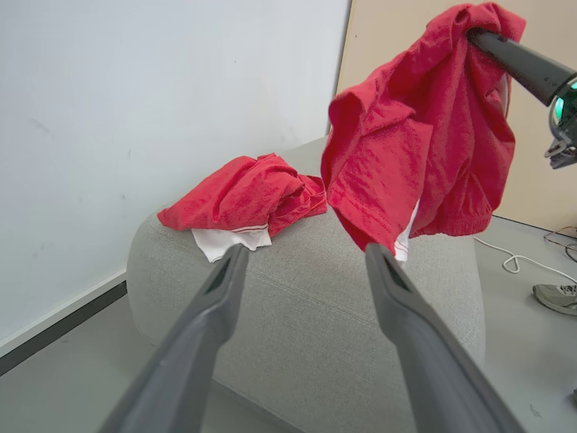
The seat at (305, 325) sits 360 mm from the camera.
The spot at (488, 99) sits 217 mm from the camera.
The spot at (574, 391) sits 597 mm from the camera.
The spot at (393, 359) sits 327 mm from the camera.
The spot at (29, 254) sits 532 mm from the camera.
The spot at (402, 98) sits 233 mm from the camera.
